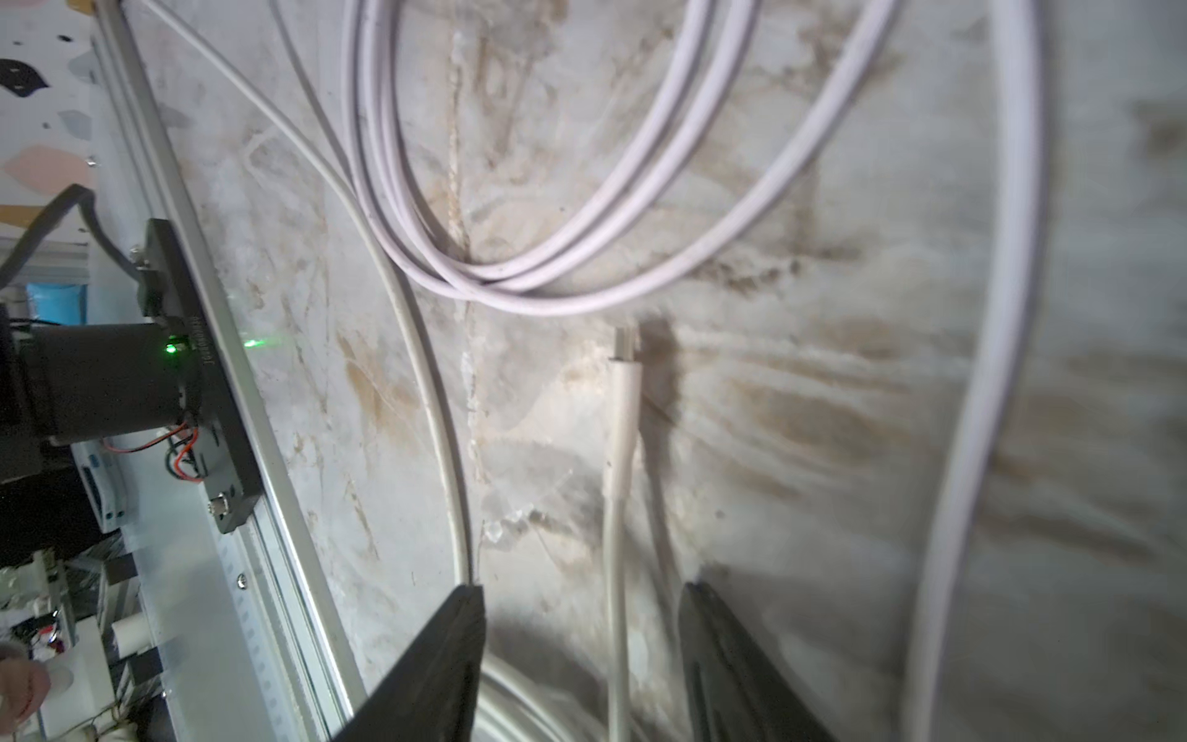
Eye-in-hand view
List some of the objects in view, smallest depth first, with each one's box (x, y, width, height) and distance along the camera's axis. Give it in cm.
coiled white cable: [901, 0, 144, 742]; 5.8 cm
white charging cable: [603, 327, 39, 415]; 9.1 cm
coiled white cable: [341, 0, 371, 280]; 13.5 cm

